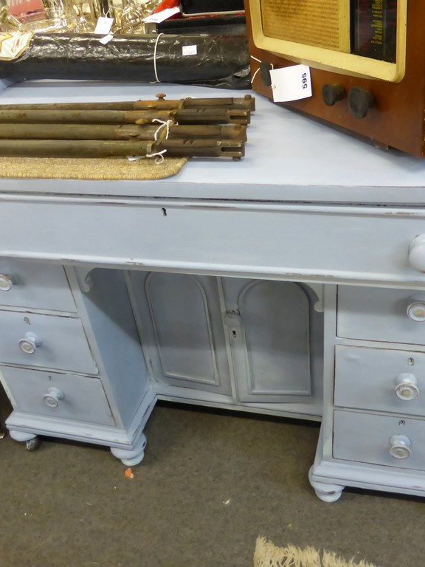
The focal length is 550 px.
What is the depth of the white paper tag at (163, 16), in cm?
109.9
